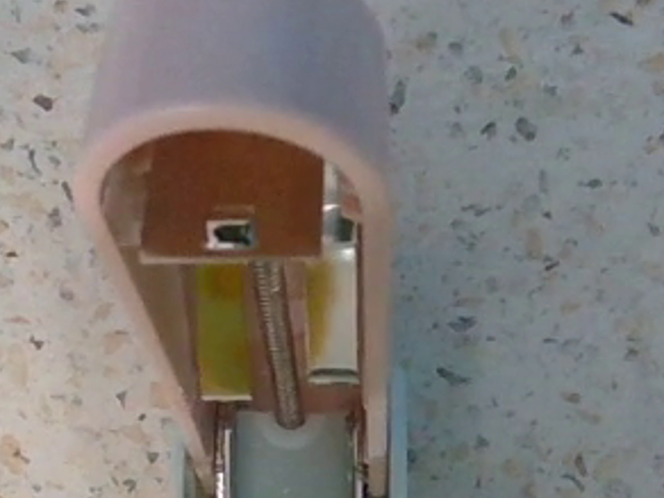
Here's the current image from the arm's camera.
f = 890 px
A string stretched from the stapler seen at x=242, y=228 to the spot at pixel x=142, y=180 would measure 0.008 m.
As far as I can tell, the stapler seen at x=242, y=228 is 0.062 m from the camera.
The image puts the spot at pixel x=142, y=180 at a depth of 0.062 m.
